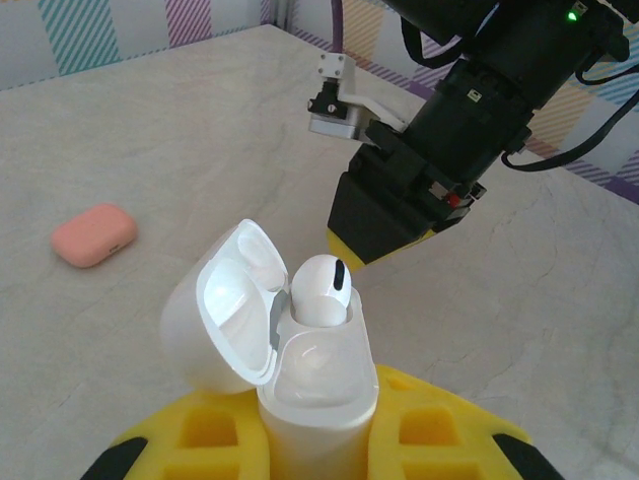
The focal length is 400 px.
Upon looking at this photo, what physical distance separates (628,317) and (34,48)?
712 mm

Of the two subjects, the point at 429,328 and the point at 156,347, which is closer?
the point at 156,347

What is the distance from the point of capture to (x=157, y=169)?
1.322 feet

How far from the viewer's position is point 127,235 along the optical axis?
12.70 inches

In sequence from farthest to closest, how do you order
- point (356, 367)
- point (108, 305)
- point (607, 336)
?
1. point (607, 336)
2. point (108, 305)
3. point (356, 367)

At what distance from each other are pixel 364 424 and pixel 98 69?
60.3 cm

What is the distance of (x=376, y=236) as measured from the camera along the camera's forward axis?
243 millimetres

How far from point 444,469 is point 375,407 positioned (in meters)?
0.015

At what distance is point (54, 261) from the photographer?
30.8 cm

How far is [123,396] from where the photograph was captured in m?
0.250

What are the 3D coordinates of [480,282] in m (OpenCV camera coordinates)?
(0.151, 0.040, 0.374)

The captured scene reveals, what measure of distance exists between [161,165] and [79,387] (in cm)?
23.3

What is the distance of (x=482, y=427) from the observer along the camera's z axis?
0.061 m

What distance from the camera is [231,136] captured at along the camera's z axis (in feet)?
1.530

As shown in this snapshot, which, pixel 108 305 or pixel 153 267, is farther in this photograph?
pixel 153 267

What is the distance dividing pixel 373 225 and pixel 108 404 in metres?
0.199

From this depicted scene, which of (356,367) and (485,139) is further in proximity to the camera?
(485,139)

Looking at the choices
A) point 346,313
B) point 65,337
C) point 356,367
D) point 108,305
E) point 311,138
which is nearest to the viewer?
point 356,367

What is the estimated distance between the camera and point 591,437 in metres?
0.287

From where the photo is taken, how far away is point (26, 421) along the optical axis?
9.06 inches

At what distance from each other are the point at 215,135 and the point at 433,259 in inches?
11.06

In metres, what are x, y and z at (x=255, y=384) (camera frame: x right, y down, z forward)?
(-0.010, 0.023, 0.062)

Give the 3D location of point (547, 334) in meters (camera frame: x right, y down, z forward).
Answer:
(0.198, 0.082, 0.345)
